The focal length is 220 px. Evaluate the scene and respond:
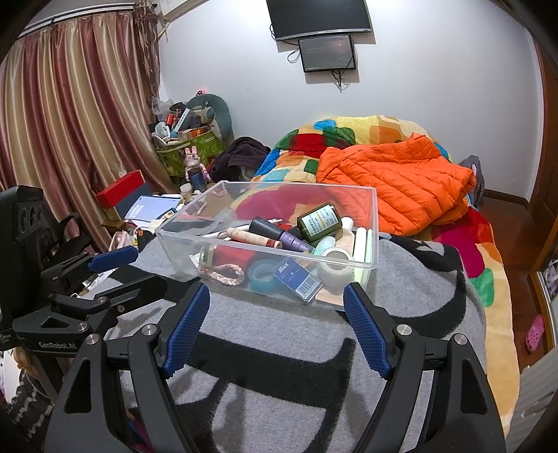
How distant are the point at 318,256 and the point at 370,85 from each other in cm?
167.1

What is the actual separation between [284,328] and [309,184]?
0.660ft

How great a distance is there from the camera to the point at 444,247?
0.828 ft

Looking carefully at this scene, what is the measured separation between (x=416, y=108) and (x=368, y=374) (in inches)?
70.08

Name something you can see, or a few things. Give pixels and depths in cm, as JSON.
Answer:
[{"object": "blue box", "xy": [296, 279], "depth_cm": 19.8}, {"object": "white roll", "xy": [334, 267], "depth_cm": 17.1}]

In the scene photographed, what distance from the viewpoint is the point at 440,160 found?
0.484 metres

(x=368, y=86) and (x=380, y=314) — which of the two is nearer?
(x=380, y=314)

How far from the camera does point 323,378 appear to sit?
0.148m

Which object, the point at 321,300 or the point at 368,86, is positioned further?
the point at 368,86

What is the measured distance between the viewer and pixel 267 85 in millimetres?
1499

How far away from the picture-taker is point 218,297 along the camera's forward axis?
0.245m

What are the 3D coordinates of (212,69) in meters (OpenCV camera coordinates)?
(-0.566, -1.492, 1.516)

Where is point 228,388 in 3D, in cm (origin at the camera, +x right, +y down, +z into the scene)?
(-4.0, 13.6, 14.8)

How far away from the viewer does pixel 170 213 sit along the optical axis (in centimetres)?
86.0

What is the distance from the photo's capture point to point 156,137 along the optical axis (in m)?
1.696

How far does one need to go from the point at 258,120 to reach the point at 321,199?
5.634ft

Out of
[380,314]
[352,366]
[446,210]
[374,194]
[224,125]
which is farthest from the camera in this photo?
[224,125]

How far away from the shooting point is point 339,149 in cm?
75.3
